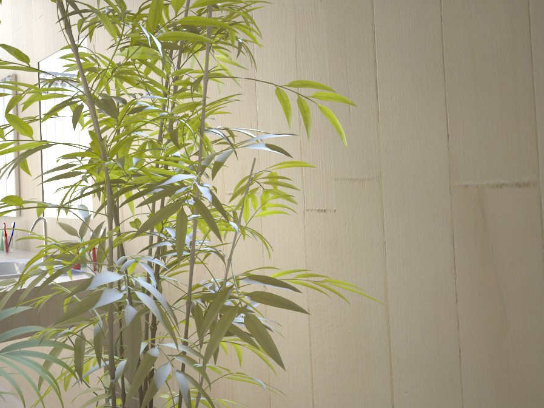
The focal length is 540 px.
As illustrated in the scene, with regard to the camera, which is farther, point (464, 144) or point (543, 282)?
point (464, 144)

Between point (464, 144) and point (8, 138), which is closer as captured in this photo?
point (464, 144)

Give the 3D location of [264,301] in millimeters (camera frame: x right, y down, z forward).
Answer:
(-11, 153, 862)

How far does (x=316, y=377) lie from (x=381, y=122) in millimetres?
711

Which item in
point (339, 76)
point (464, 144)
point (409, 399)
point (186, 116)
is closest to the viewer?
point (186, 116)

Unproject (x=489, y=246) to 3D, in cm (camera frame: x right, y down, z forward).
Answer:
(44, 9, 110)

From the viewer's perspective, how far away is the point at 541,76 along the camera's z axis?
995 millimetres

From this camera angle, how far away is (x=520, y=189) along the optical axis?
104 cm

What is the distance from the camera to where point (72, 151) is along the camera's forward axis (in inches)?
105

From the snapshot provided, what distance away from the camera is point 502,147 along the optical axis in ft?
3.48

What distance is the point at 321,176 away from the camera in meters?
1.43

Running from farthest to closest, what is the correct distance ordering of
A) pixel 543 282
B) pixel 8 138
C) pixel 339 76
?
pixel 8 138
pixel 339 76
pixel 543 282

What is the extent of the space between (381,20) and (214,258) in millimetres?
947

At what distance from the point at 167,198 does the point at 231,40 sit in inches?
42.3

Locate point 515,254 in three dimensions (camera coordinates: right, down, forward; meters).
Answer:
(0.48, 0.10, 1.06)

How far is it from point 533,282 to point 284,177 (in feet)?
1.75

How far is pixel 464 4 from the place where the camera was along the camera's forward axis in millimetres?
1095

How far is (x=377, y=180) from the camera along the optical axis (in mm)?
1293

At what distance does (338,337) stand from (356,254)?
23 centimetres

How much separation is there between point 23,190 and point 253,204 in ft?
8.62

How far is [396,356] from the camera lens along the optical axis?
1.29 meters

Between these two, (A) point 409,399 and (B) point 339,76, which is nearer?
(A) point 409,399

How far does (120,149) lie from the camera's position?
3.38 ft
